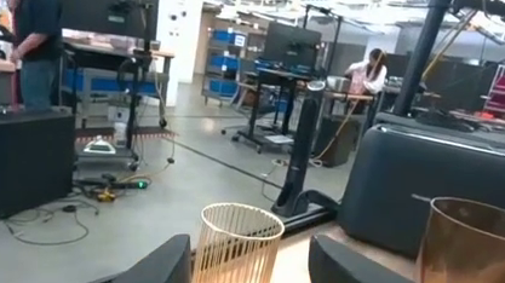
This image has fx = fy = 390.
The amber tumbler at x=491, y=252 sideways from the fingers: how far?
right 17.6 cm
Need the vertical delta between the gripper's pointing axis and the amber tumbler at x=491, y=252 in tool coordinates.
down 7.8 cm
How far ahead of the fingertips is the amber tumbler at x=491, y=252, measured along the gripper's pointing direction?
roughly 13.6 cm
